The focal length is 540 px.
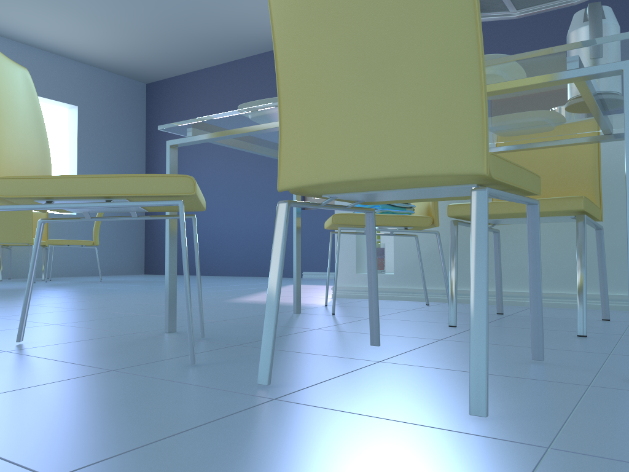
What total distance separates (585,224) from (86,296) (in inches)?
101

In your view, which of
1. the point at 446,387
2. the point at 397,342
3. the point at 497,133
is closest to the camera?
the point at 446,387

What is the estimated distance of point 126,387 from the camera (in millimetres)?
903

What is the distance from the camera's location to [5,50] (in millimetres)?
5661

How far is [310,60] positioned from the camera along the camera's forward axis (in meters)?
0.89

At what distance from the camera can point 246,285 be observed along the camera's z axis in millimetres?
4204

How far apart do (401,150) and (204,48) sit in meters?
5.65

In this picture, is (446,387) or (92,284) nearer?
(446,387)

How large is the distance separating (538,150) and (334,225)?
792mm

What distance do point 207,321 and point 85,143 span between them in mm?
5316

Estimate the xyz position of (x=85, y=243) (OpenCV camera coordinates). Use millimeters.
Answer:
(-2085, 70, 4949)

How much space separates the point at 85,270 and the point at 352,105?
6.18 m

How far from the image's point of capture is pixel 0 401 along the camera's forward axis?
2.69 feet

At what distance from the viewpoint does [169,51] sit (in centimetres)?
605

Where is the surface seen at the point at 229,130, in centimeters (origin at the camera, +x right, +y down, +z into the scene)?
(-23, -28, 144)

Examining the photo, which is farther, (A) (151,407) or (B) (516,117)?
(B) (516,117)

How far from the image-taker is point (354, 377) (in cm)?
97

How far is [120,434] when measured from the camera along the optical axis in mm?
664

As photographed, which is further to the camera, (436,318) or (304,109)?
(436,318)

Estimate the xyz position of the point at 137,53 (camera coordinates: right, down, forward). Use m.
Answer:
(-1.99, -2.04, 6.11)

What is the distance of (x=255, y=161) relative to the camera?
610 centimetres

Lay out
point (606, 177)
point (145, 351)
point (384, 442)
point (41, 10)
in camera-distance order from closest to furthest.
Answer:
1. point (384, 442)
2. point (145, 351)
3. point (606, 177)
4. point (41, 10)

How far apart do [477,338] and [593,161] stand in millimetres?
1333
